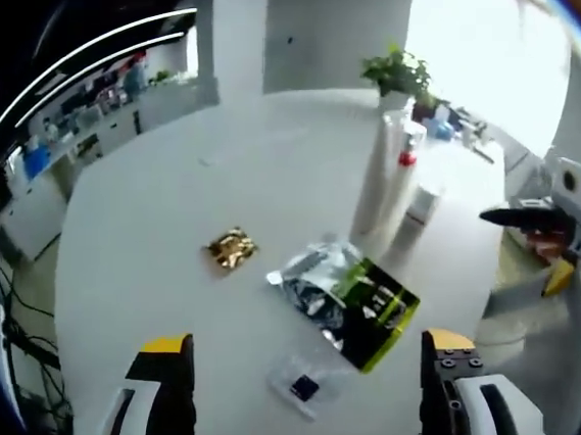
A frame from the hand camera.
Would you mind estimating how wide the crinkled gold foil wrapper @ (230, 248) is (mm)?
I'd estimate 57 mm.

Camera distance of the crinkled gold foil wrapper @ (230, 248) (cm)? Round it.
28 cm or so.

